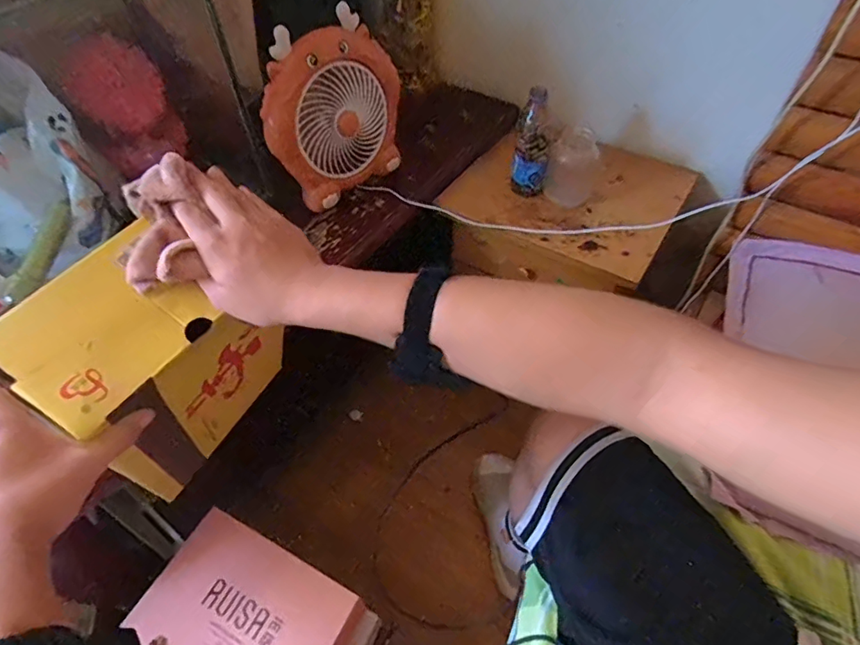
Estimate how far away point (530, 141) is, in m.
0.88
